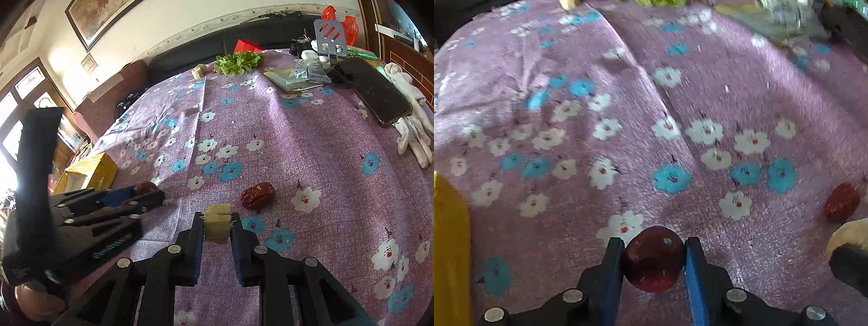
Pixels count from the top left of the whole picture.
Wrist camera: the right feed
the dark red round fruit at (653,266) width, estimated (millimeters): 26
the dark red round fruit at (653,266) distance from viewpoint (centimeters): 10.3
